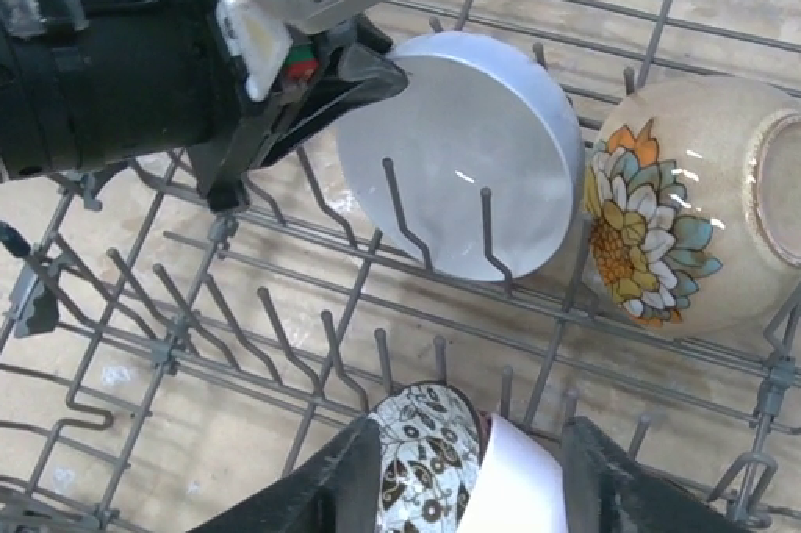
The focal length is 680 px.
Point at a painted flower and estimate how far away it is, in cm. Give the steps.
Location: (648, 238)
Edge pixels: (594, 146), (688, 305)
Size in the image = √((688 - 594)² + (305 - 146)²) = 185 px
Actual size ≈ 7.5 cm
Depth = focal length × actual size / size in the image = 680 × 7.5 / 185 = 27.6 cm
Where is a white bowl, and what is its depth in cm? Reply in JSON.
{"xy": [477, 130], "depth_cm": 28.5}
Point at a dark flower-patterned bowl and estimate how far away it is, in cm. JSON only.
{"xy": [426, 418], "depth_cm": 31.0}
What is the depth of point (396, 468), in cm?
32.7
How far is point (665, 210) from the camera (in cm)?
25.6
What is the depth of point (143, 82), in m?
0.18
